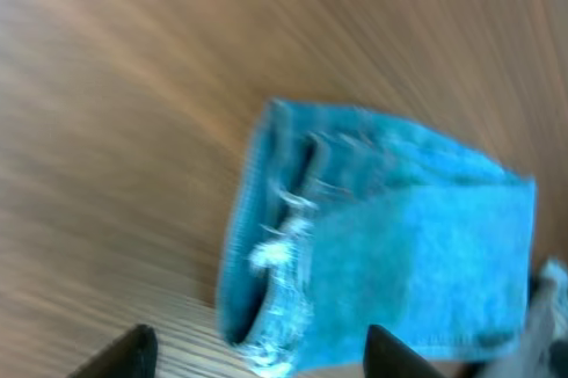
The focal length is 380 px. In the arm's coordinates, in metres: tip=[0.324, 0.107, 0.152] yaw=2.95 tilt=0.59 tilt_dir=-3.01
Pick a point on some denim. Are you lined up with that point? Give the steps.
Denim: pixel (380, 226)
Spot straight below the gripper: (116, 199)
Offset right in the picture ≈ 0.211 m
Offset up in the picture ≈ -0.046 m
Picture right, in the arm's axes = (cos(yaw), sin(yaw)) = (cos(2.95), sin(2.95)) = (-0.982, 0.190)
Picture up, in the arm's axes = (-sin(yaw), cos(yaw)) = (-0.190, -0.982)
Move = offset right × picture right + offset up × picture up = 0.211 × (-0.982, 0.190) + (-0.046) × (-0.190, -0.982) = (-0.198, 0.085) m
New position = tip + move = (0.324, 0.107) + (-0.198, 0.085) = (0.126, 0.192) m
Length of the move = √((-0.198)² + 0.085²) = 0.215 m
Lined up (within 0.02 m)? 0.215 ≥ 0.02, so no
